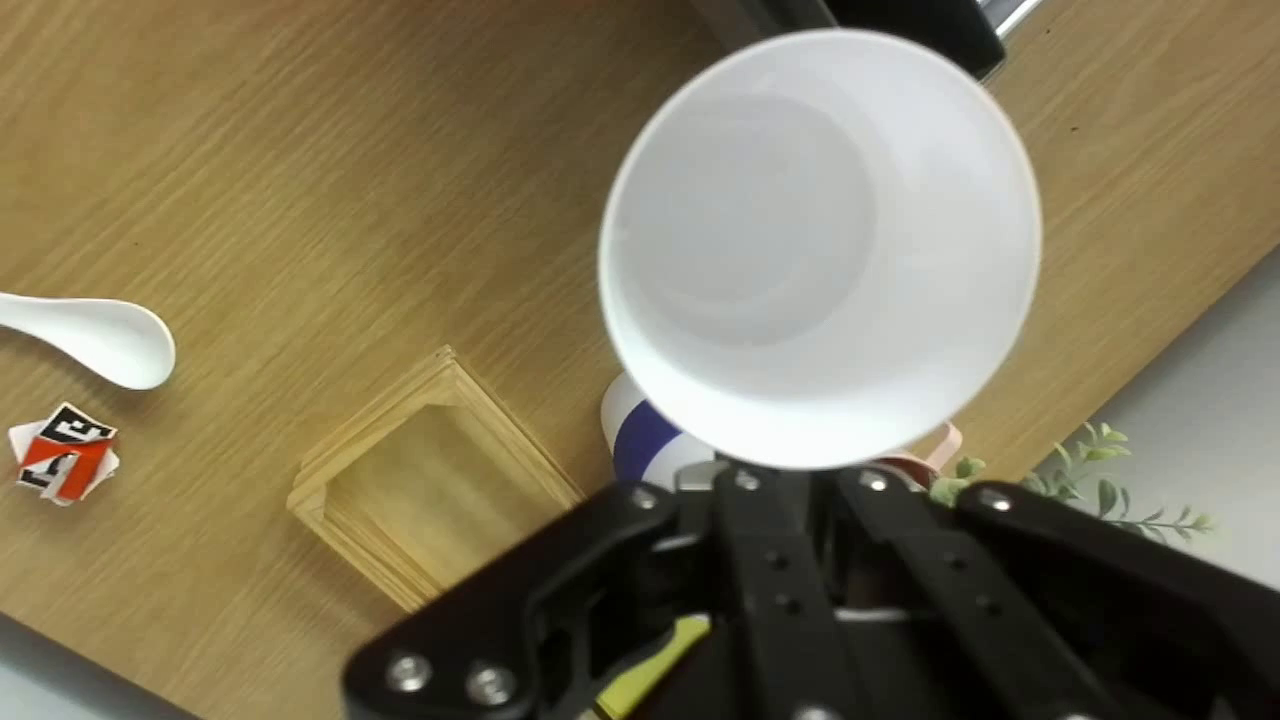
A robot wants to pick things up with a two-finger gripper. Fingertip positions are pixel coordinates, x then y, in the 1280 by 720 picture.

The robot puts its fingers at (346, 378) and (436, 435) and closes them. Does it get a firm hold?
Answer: Yes

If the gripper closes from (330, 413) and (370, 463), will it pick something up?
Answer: Yes

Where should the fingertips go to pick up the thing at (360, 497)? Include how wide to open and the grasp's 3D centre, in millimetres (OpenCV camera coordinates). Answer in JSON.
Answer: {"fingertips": [[338, 406], [386, 447]], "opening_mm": 34, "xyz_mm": [-151, 35, 401]}

